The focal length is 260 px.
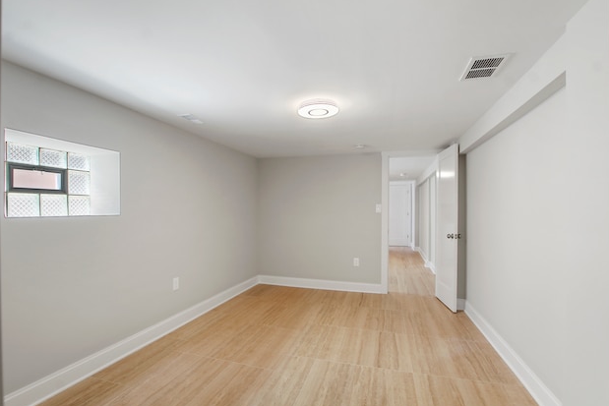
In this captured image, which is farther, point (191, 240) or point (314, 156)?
point (314, 156)

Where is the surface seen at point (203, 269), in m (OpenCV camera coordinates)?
(-1.28, 0.85, 3.29)

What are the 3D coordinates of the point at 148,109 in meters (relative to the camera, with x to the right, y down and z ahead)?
(-1.43, -0.85, 2.39)

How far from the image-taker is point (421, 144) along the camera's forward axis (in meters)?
3.65

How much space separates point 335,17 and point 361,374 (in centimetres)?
241

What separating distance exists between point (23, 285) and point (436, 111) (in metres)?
3.39

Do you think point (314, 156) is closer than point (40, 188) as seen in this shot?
No

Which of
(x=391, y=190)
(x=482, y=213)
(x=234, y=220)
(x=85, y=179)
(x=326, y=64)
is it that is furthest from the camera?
(x=391, y=190)

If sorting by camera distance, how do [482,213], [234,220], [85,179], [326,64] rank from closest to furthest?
[326,64] < [85,179] < [482,213] < [234,220]

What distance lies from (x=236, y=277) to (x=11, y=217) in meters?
2.74

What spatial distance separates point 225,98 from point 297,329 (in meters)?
2.40

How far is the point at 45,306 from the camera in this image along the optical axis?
5.83ft

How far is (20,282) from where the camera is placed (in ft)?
5.42

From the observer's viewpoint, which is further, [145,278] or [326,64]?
[145,278]

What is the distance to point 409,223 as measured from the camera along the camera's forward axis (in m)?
8.84

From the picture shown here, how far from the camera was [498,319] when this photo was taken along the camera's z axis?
247 centimetres

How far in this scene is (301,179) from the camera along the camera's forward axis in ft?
14.8

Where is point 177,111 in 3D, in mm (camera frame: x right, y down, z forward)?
(-1177, -847, 2430)

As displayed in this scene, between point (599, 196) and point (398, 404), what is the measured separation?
1646 mm

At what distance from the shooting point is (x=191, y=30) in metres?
1.33

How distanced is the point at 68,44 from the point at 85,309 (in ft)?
6.00

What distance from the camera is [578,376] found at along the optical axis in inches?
48.6

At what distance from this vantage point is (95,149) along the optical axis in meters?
2.16
